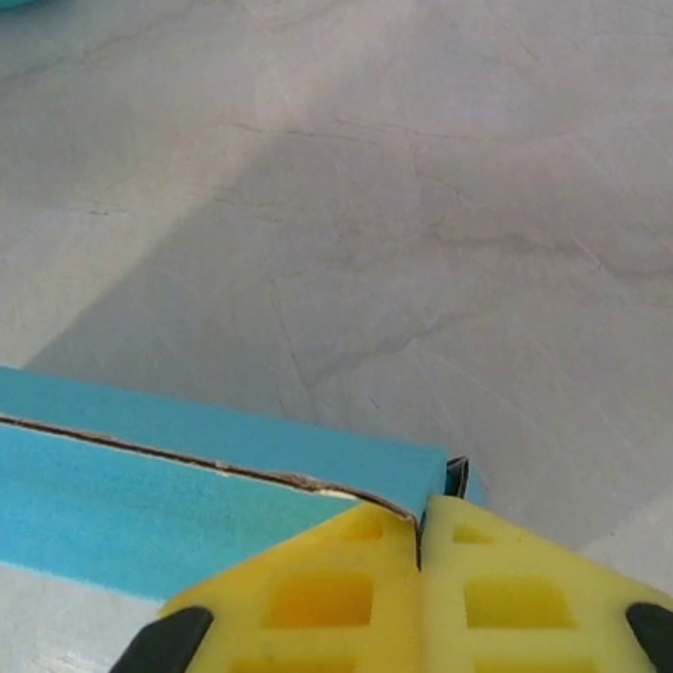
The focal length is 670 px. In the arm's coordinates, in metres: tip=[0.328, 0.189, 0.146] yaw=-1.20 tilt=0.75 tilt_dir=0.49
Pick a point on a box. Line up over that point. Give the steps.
Box: pixel (128, 493)
Where the gripper would land: (463, 502)
Error right in the picture ≈ -0.048 m
Error up in the picture ≈ 0.006 m
Picture right, in the arm's axes = (cos(yaw), sin(yaw)) = (cos(-1.20), sin(-1.20)) = (0.362, -0.932)
Picture up, in the arm's axes = (-sin(yaw), cos(yaw)) = (0.932, 0.362)
Move = error right × picture right + error up × picture up = -0.048 × (0.362, -0.932) + 0.006 × (0.932, 0.362) = (-0.012, 0.047) m
Target = tip + move = (0.328, 0.189) + (-0.012, 0.047) = (0.316, 0.236) m
Length of the move = √((-0.012)² + 0.047²) = 0.049 m
Lined up already (within 0.02 m)? 0.049 ≥ 0.02, so no
